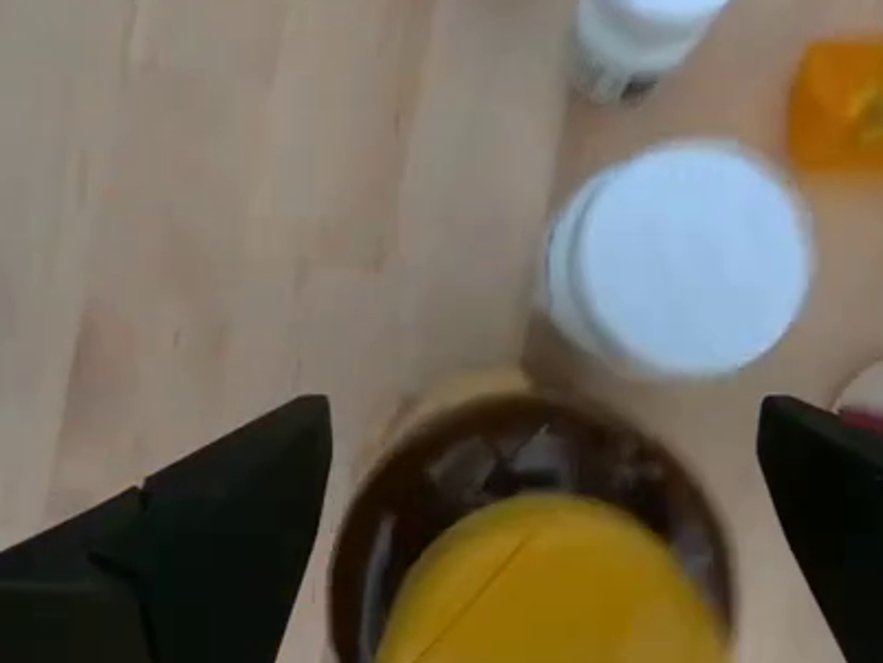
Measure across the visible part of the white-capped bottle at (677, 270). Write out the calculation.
Physical span ~ 4.2 cm
Endpoints: (677, 142), (677, 377)
Span in pixels = 377 - 142 = 235 px
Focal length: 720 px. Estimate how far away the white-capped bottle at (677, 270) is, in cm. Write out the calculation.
Distance = focal length * physical span / span in pixels = 720 * 4.2 / 235 = 12.9 cm
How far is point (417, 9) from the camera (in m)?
0.22
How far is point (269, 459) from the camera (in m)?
0.08
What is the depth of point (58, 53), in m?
0.22
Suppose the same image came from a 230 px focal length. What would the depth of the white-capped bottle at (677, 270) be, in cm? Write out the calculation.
Distance = focal length * physical span / span in pixels = 230 * 4.2 / 235 = 4.1 cm
